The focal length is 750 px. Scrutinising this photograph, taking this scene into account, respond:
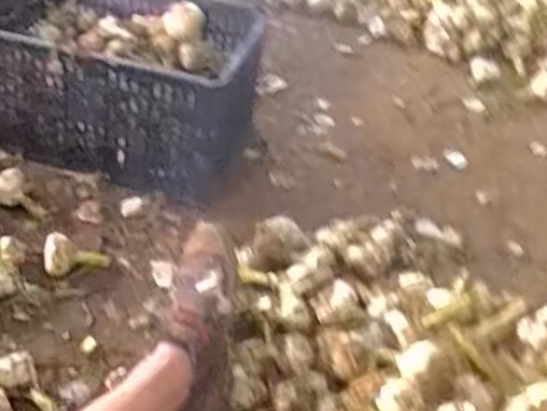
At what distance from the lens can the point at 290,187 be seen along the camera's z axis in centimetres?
132.6

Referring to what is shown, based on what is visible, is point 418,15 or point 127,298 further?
point 418,15

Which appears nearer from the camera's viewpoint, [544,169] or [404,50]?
[544,169]

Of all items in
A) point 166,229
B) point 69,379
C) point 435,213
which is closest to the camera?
point 69,379

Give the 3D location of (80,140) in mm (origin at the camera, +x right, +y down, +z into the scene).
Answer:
(-323, -107, 1224)

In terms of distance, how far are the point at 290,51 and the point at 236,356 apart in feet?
3.159

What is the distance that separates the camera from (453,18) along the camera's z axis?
185.7 cm

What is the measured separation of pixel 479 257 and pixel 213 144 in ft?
1.501

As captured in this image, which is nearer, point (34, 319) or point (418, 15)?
point (34, 319)

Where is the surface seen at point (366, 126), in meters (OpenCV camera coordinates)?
(0.176, -0.155, 1.517)

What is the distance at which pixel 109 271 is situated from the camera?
41.89 inches

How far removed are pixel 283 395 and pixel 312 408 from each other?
3.6cm

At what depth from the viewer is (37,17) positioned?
4.325 feet

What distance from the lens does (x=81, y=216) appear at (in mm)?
1150

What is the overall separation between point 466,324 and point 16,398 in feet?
1.927

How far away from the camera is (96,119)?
1.204 meters

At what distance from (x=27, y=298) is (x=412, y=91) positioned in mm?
968

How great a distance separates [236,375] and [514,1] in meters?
1.305

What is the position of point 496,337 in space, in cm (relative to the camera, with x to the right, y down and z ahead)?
(26.8, 16.0, 100.0)

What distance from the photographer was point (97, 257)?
1072 mm

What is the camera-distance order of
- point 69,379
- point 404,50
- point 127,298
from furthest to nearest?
point 404,50
point 127,298
point 69,379

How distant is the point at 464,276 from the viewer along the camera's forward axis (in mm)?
1096

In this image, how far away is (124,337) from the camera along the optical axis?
0.981 meters
